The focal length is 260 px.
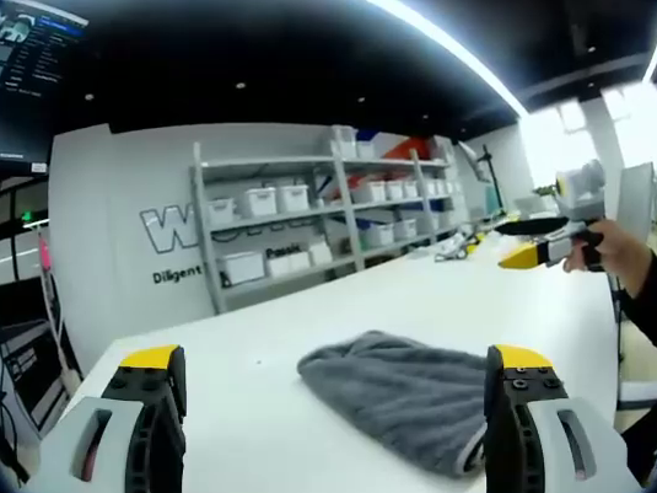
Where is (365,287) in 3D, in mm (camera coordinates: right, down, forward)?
(149, 165, 1047)

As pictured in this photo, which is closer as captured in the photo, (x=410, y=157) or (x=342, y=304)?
(x=342, y=304)

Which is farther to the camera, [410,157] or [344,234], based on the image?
[410,157]

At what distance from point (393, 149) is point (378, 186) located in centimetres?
172.5

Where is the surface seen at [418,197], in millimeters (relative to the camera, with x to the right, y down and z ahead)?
(1312, -712, 3614)

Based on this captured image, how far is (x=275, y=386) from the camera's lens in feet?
1.299

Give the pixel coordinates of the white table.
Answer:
[302, 310]

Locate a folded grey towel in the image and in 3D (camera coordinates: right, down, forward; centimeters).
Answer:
[407,394], at (9.3, 17.8, 26.7)

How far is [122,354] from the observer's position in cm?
58.4

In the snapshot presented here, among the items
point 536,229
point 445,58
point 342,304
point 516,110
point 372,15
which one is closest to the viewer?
point 536,229

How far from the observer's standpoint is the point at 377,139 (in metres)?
4.288

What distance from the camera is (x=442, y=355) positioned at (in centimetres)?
32.0

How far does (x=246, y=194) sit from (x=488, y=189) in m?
2.151

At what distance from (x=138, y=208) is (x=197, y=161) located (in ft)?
3.000

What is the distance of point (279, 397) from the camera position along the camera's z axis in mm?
358

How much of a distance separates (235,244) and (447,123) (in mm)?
4482

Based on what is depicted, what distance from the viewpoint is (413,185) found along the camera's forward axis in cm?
361.4

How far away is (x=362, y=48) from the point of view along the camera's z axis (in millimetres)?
2116

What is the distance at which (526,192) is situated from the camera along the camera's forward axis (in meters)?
4.401
